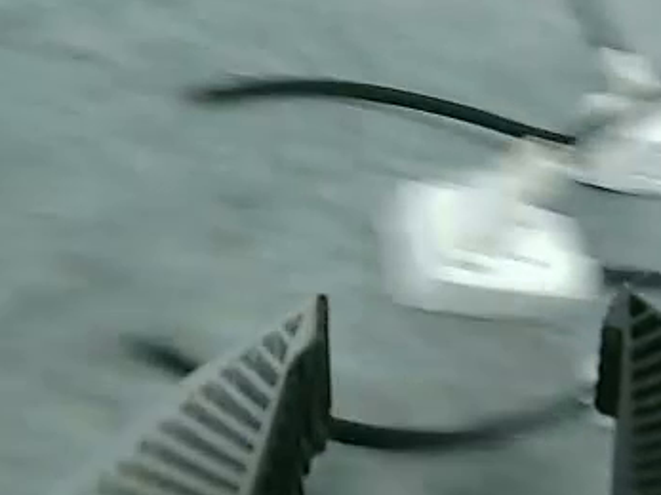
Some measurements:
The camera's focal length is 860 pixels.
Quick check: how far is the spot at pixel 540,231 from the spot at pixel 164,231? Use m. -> ~0.103 metres
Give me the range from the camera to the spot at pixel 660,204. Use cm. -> ~30.4 centimetres
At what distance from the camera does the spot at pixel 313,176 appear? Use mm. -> ~241 millimetres
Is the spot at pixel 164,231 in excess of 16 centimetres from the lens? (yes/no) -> yes
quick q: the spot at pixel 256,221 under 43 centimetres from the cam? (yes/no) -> yes
